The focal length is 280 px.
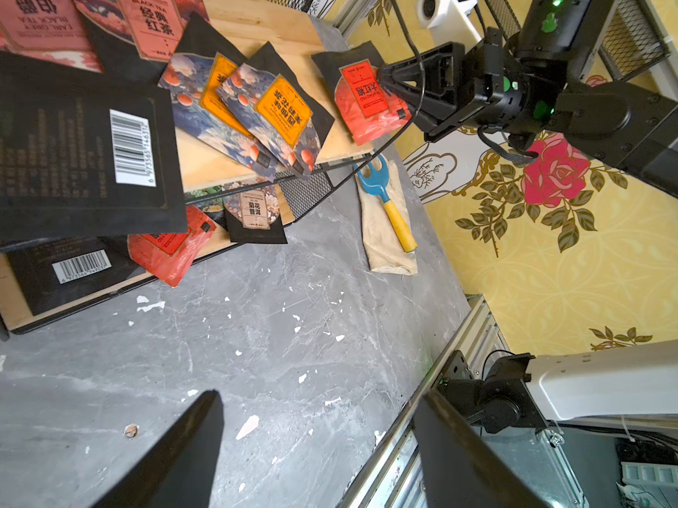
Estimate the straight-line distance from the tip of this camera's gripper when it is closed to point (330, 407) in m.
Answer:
0.296

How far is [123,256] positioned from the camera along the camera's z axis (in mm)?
242

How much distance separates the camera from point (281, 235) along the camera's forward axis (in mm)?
363

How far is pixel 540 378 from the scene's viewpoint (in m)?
0.374

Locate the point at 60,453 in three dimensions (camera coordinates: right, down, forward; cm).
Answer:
(-20.5, 13.8, 19.5)

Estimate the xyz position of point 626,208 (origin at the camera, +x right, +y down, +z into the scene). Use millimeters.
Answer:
(509, -78, 550)

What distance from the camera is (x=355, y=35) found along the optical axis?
2.425ft

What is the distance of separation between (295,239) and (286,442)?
0.757 ft

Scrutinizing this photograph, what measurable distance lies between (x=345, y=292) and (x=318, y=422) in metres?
0.168

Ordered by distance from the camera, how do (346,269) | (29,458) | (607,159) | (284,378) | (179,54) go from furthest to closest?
1. (346,269)
2. (284,378)
3. (607,159)
4. (29,458)
5. (179,54)

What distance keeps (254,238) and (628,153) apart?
0.353 m

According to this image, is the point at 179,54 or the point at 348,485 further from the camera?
the point at 348,485

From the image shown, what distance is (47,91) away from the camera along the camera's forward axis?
4.40 inches

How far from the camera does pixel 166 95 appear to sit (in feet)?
0.481

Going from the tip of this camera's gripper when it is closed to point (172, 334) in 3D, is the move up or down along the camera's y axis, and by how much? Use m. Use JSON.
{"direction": "down", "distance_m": 0.026}

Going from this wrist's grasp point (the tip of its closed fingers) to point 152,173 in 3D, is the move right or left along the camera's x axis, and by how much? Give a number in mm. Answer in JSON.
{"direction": "left", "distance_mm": 84}

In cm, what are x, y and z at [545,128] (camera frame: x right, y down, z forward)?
(19.2, -11.0, 28.1)

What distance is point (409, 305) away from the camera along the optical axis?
536 mm

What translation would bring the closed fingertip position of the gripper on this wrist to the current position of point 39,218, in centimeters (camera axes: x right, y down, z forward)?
(-10.9, -6.1, 0.5)

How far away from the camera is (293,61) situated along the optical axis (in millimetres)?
247

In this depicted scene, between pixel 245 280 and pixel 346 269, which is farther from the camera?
pixel 346 269

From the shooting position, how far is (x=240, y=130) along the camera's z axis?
0.177 metres

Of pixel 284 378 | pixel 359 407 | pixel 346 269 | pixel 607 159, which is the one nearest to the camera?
pixel 607 159

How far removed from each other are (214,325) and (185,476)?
24.4 cm

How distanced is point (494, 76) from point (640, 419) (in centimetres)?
36.2

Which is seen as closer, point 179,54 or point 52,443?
point 179,54

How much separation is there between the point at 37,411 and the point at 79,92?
8.59 inches
